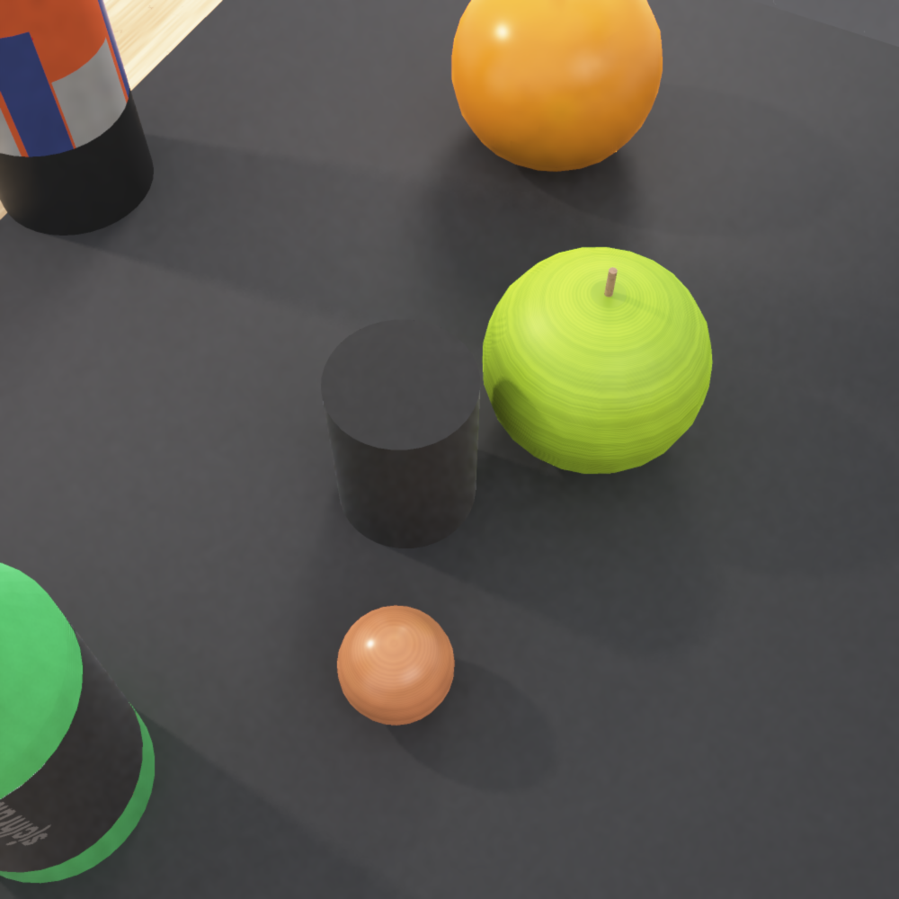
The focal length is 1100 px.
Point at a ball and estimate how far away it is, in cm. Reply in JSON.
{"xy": [396, 665], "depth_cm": 29.5}
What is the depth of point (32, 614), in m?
0.238
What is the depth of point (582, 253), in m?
0.333
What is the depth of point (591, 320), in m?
0.315
